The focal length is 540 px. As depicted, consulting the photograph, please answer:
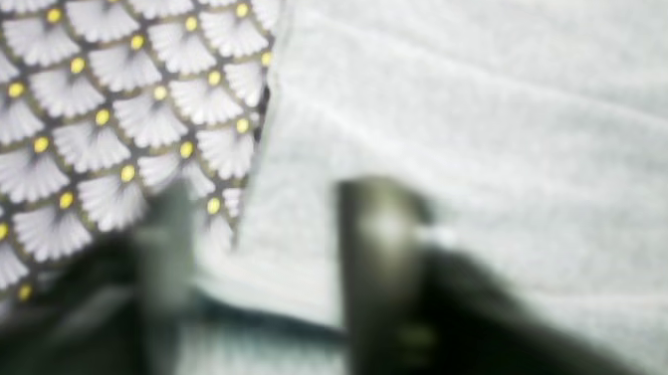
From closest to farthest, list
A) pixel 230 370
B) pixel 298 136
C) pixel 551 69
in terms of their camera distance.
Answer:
pixel 230 370 → pixel 298 136 → pixel 551 69

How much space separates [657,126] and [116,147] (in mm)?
276

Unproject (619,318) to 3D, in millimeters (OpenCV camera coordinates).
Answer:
(131, 62, 260)

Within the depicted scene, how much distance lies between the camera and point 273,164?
0.240 m

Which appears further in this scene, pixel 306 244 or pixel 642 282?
pixel 642 282

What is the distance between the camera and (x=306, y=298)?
226 mm

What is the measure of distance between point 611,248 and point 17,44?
0.292 meters

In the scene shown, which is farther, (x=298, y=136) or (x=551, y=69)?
(x=551, y=69)

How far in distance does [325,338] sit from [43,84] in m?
0.163

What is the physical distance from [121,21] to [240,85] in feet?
0.199

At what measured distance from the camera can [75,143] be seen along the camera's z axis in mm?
221

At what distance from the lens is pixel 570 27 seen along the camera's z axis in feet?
1.041

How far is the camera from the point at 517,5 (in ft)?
1.025

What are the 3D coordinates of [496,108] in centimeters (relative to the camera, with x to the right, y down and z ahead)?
(7.9, -3.8, 28.6)

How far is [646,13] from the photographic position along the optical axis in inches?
13.26

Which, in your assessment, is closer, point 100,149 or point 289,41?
point 100,149

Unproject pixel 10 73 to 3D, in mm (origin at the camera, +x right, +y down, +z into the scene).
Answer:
(-139, -49, 223)

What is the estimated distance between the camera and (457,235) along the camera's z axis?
25.4 cm

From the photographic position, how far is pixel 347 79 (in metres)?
0.270

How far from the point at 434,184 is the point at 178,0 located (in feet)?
0.483

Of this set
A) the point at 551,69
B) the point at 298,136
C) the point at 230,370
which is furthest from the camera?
the point at 551,69

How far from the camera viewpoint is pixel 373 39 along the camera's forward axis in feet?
0.921
